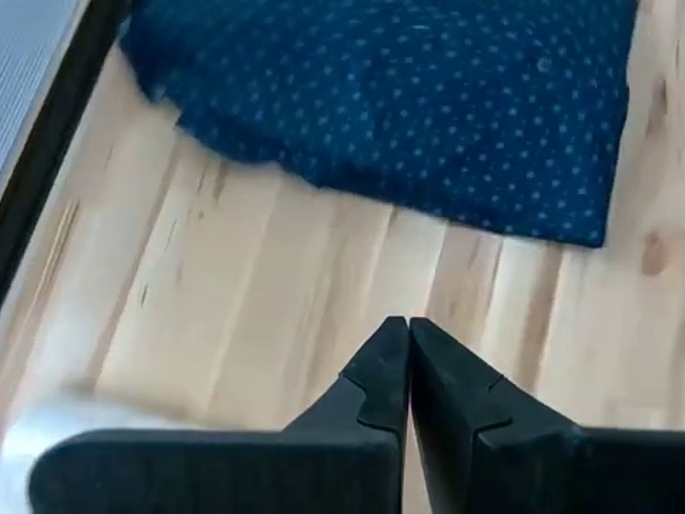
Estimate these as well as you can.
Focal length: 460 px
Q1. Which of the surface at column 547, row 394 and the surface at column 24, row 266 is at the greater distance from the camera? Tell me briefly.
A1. It would be the surface at column 24, row 266.

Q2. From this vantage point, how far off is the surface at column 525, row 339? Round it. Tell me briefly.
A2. Roughly 32cm from the viewpoint.

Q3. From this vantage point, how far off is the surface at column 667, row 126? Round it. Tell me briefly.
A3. About 34cm from the camera.

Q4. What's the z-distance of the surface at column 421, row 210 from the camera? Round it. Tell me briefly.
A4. That's 35cm.

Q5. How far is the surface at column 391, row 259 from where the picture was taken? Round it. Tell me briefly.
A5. Its depth is about 35cm.

